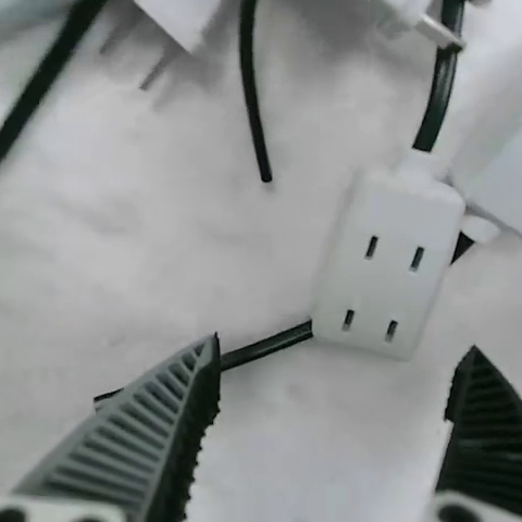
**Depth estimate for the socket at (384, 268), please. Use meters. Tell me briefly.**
The socket at (384, 268) sits 0.140 meters from the camera.

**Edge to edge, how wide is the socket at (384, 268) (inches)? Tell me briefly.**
From the image, the width of the socket at (384, 268) is estimated at 1.3 inches.

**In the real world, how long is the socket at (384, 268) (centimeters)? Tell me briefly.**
A ruler laid along the socket at (384, 268) would read about 5.6 centimeters.

